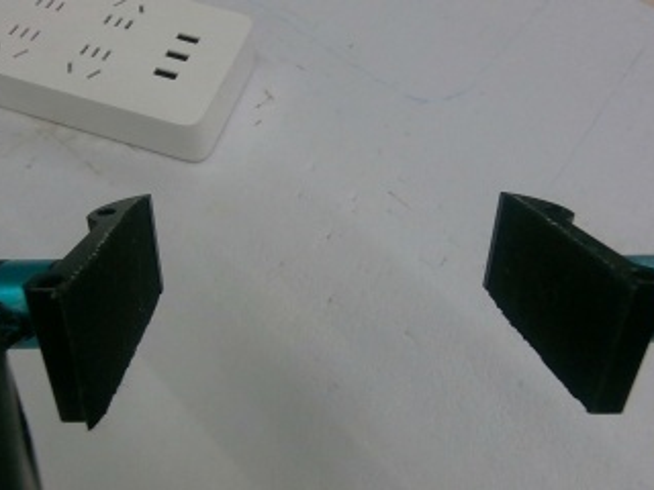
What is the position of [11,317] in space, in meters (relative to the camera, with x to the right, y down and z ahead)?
(-0.056, 0.013, 0.074)

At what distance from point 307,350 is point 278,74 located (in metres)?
0.168

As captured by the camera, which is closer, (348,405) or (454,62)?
(348,405)

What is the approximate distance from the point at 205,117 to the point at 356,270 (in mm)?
105

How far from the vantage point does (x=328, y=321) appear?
0.203 meters

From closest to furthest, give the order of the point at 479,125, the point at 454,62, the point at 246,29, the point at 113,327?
the point at 113,327, the point at 246,29, the point at 479,125, the point at 454,62

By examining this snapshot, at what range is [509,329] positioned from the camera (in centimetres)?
21.3

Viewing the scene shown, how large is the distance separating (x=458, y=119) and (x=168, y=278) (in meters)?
0.188

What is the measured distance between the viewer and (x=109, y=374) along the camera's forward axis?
8.0cm

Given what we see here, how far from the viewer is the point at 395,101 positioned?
0.884 ft

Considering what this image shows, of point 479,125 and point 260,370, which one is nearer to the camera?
point 260,370

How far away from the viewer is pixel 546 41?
0.310 meters

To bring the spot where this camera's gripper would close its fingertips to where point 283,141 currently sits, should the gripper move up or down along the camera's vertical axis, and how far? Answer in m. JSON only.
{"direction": "up", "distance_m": 0.064}

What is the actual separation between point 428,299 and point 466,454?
67mm

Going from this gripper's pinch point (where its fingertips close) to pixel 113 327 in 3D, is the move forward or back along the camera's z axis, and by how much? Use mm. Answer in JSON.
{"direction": "back", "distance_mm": 30}

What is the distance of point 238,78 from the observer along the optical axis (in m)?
0.244

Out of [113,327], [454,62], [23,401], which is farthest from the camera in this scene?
[454,62]

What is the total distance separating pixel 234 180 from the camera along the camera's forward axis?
23.0 cm

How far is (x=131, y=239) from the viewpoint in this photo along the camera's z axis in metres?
0.093

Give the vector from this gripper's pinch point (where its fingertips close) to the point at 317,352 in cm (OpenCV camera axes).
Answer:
(-0.3, 4.1, 8.3)

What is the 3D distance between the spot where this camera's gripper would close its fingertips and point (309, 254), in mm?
105

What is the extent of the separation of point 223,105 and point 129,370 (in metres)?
0.140

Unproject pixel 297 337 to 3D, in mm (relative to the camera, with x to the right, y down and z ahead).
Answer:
(-14, 41, 198)

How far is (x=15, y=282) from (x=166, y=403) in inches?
4.64

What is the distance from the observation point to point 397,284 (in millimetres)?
216

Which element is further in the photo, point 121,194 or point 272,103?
point 272,103

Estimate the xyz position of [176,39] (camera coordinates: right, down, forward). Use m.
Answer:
(-0.081, -0.110, 0.231)
